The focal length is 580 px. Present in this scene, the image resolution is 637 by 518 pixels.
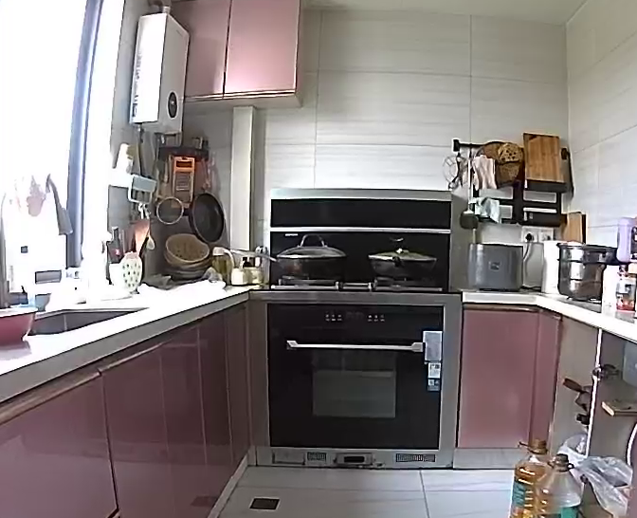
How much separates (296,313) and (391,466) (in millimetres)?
793

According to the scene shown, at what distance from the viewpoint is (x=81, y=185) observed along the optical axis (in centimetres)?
232.2

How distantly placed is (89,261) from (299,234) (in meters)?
1.021

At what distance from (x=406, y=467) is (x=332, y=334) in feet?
2.223

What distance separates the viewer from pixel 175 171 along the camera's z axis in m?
2.841

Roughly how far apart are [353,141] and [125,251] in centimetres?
127.9

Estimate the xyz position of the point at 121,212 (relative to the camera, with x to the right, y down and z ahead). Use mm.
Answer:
(-844, -226, 2415)

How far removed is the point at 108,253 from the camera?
2.306 metres

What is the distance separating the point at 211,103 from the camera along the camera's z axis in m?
2.875

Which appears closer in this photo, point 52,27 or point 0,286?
point 0,286

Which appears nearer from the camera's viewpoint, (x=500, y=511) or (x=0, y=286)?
(x=0, y=286)

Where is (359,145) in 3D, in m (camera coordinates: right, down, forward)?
(0.201, -0.590, 2.986)

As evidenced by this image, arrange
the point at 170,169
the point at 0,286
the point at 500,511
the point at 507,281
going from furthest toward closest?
the point at 170,169 → the point at 507,281 → the point at 500,511 → the point at 0,286

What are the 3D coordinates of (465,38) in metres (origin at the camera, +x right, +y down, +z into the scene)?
(0.742, -1.215, 2.924)

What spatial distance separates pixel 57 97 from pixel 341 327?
5.076 feet

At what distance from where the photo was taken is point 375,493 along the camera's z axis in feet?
7.177

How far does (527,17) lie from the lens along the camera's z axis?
2.853 metres

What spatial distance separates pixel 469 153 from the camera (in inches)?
113.83

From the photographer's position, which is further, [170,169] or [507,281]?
[170,169]

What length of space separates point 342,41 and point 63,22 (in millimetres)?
1463

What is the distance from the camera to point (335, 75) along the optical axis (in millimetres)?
2993

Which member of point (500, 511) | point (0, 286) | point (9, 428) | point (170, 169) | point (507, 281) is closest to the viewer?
point (9, 428)

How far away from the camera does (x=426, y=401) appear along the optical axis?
2.425 metres
